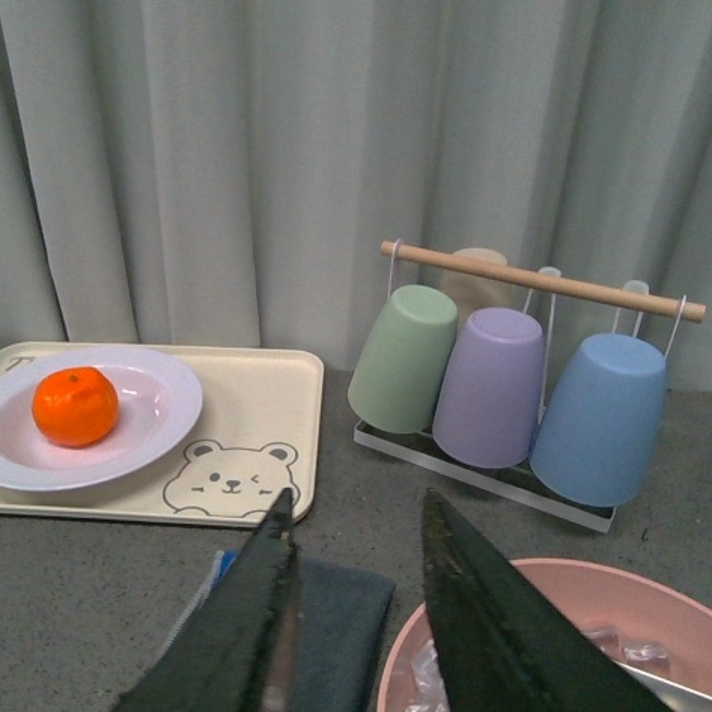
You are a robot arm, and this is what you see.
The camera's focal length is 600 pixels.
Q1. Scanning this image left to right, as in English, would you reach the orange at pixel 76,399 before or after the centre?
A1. before

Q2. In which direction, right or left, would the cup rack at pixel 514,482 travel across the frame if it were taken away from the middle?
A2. right

